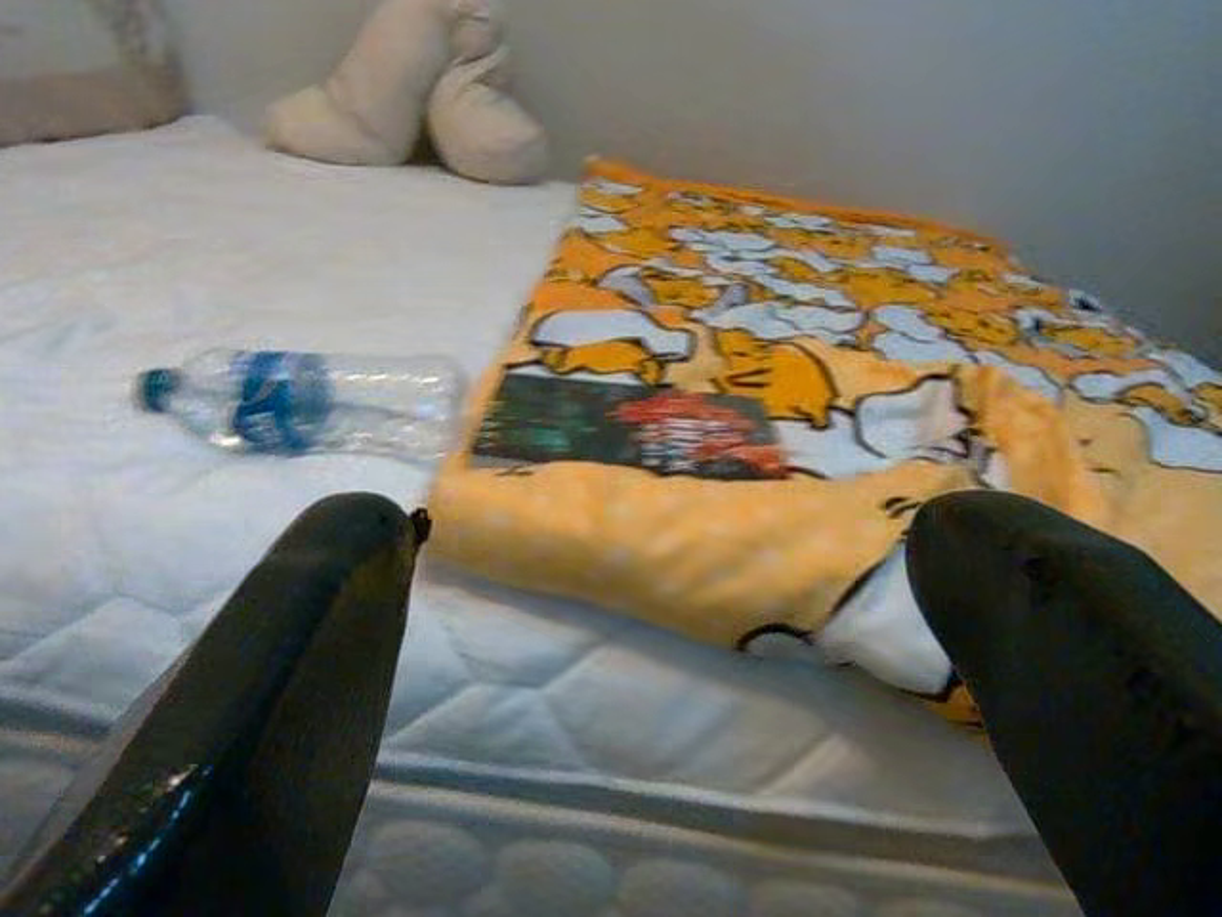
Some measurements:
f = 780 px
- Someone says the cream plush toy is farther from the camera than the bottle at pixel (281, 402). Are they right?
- Yes.
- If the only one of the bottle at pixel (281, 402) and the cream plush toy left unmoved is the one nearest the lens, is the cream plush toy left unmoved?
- No.
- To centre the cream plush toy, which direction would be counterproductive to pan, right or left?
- Right.
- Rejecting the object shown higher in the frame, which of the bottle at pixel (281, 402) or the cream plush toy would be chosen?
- The bottle.
